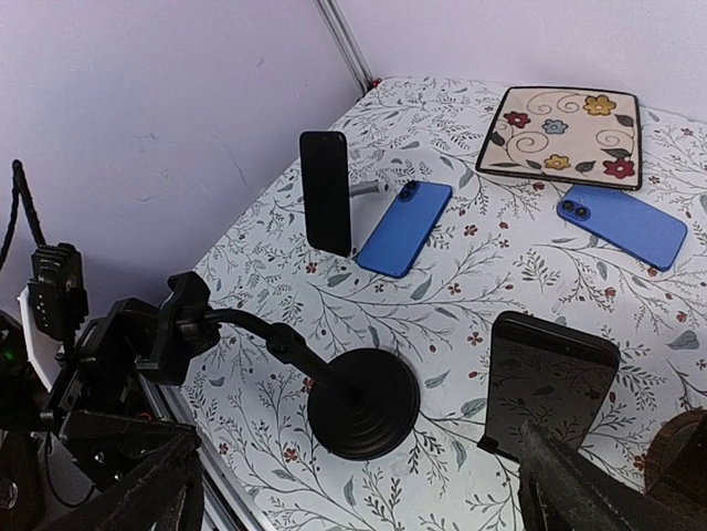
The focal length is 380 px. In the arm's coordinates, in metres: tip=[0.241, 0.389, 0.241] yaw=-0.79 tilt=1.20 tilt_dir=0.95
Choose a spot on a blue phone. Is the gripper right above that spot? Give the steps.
Blue phone: at (391, 249)
Spot straight below the gripper: (475, 499)
Error right in the picture ≈ -0.048 m
Error up in the picture ≈ 0.283 m
Picture right, in the arm's axes = (cos(yaw), sin(yaw)) = (cos(-0.79), sin(-0.79)) = (0.704, -0.710)
Picture up, in the arm's axes = (-sin(yaw), cos(yaw)) = (0.710, 0.704)
Move = error right × picture right + error up × picture up = -0.048 × (0.704, -0.710) + 0.283 × (0.710, 0.704) = (0.167, 0.233) m
New position = tip + move = (0.241, 0.389) + (0.167, 0.233) = (0.408, 0.622) m
Length of the move = √(0.167² + 0.233²) = 0.287 m
Lined up (within 0.02 m)? 0.287 ≥ 0.02, so no
